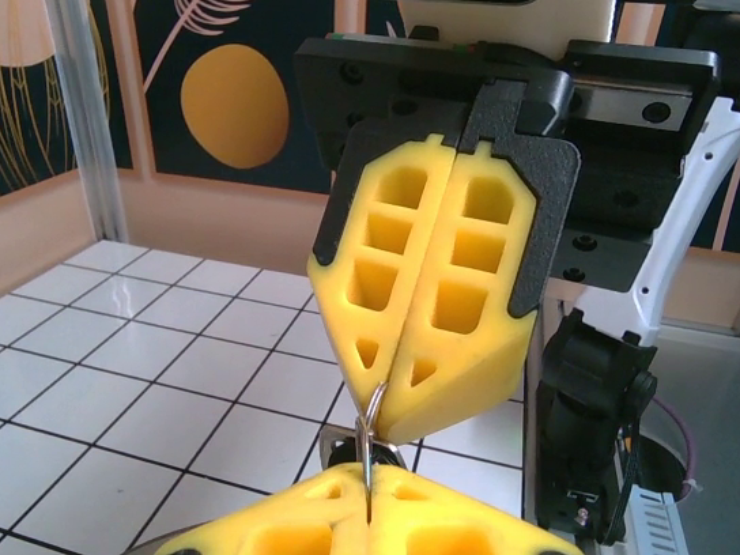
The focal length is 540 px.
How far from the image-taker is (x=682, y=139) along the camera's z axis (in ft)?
0.446

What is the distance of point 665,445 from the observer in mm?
550

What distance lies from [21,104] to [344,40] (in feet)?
2.647

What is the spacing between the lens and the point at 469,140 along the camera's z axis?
12.4 centimetres

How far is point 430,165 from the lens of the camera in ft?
0.406

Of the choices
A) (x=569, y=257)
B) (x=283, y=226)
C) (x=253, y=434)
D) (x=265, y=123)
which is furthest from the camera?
(x=283, y=226)

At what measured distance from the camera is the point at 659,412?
582mm

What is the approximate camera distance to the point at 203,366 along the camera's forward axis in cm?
61.4

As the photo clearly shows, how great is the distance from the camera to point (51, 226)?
0.843m

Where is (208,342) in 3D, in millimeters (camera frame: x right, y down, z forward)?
(-200, 80, 659)

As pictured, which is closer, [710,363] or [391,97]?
[391,97]

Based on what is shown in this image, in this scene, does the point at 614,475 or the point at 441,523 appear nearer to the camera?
the point at 441,523

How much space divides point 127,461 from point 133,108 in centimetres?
59.1

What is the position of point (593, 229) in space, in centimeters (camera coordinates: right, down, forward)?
(6.4, -1.4, 15.5)

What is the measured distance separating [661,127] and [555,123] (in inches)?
1.28

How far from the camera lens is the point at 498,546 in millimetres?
65

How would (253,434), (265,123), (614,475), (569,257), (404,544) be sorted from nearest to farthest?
(404,544)
(569,257)
(614,475)
(253,434)
(265,123)

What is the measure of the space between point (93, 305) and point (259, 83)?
0.390 meters

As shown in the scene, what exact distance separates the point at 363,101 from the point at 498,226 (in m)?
0.056

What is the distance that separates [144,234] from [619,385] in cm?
80.9

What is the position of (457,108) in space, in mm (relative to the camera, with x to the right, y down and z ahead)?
(21, -41, 132)

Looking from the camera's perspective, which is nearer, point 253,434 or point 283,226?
point 253,434

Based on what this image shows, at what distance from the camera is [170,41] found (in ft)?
2.584
